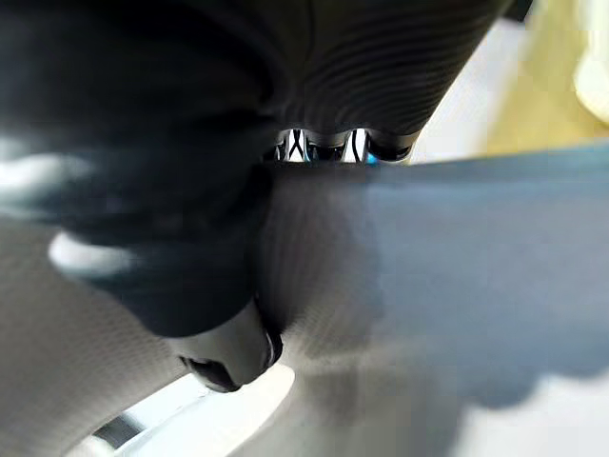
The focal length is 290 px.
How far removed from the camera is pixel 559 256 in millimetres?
63

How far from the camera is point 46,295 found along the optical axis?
52 mm

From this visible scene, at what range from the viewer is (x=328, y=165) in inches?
2.84

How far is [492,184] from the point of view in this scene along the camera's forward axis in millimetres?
64

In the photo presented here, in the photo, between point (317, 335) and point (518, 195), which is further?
point (317, 335)

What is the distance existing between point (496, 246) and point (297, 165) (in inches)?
1.98

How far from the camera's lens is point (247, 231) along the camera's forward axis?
6.0cm

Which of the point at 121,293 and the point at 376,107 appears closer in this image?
the point at 121,293

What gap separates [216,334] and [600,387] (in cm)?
9.0

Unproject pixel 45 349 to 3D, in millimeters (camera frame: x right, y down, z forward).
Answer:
(-49, 21, 55)

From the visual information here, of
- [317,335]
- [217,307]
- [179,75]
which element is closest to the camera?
[179,75]

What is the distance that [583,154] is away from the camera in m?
0.061

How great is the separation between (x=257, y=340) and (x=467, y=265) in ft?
0.178

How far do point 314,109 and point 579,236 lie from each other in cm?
6.5

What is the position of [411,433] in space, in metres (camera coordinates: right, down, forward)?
(0.033, 0.057, 0.084)

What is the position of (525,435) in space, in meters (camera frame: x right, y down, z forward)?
(0.058, 0.050, 0.072)

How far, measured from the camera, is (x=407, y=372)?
84 millimetres

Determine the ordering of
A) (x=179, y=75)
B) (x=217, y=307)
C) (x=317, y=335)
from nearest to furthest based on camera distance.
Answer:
(x=179, y=75), (x=217, y=307), (x=317, y=335)

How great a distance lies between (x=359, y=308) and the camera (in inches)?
3.06

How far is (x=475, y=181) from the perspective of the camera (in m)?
0.065

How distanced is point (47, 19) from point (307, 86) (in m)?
0.044

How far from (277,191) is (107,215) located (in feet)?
0.117

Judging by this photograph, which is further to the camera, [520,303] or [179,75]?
[520,303]
